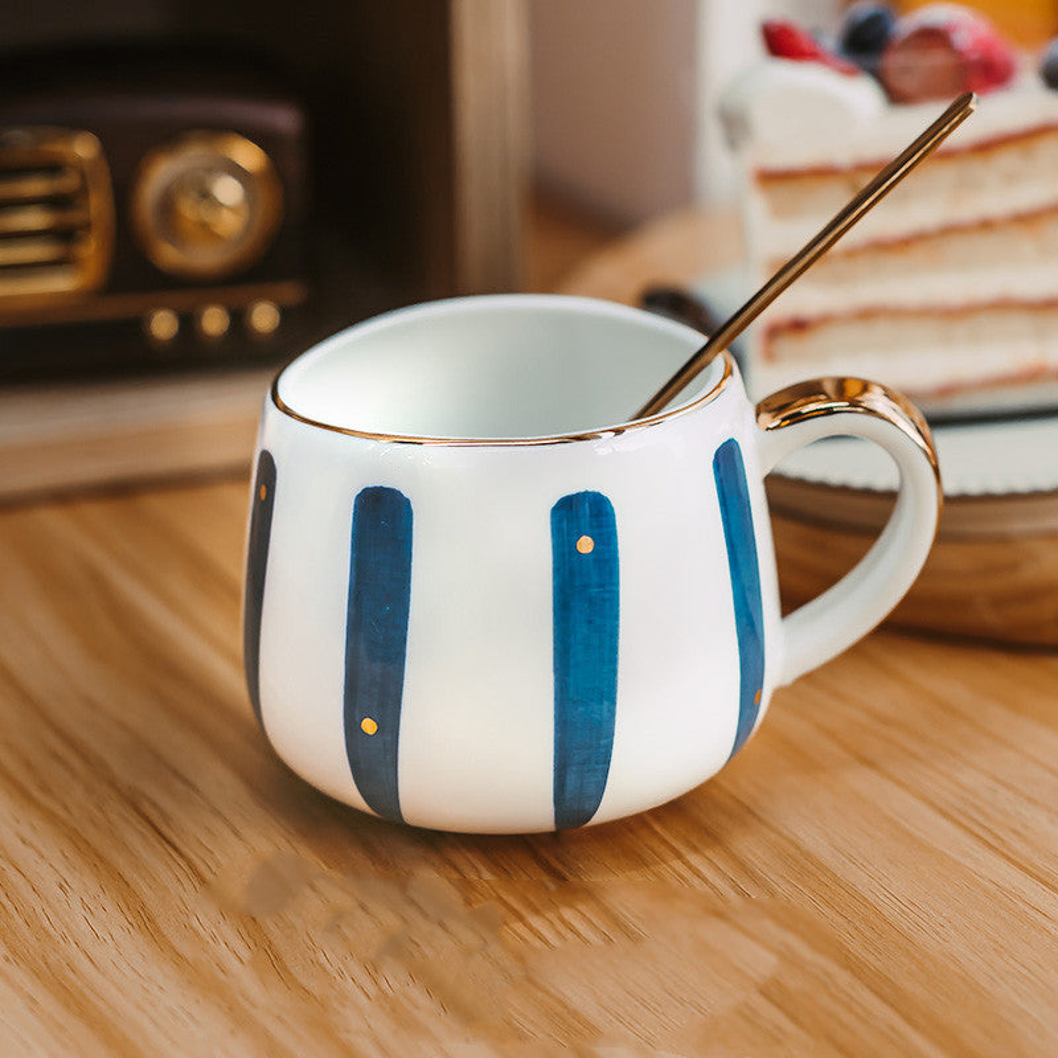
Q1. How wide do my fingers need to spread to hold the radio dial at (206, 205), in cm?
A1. 3.9 centimetres

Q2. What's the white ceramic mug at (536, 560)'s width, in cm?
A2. 12.4 centimetres

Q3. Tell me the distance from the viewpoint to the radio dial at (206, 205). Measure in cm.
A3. 55.9 centimetres

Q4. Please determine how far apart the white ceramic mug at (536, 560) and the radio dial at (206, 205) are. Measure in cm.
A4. 22.1 centimetres

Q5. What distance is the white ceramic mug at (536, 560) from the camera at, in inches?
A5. 14.7 inches

